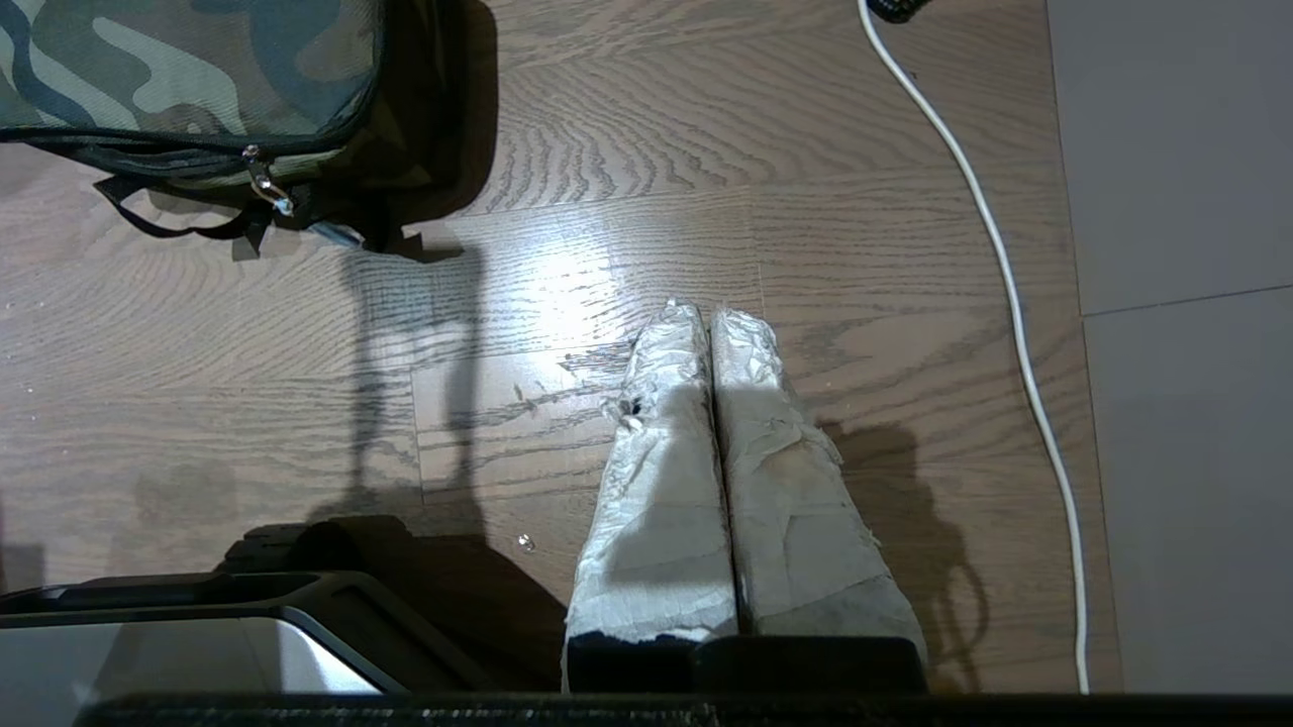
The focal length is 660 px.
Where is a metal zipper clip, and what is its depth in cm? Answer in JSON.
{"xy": [267, 190], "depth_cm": 46.9}
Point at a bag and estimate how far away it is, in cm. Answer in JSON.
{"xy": [263, 107], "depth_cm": 44.0}
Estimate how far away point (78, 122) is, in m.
0.44
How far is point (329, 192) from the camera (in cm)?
50.2
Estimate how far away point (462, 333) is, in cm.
59.9
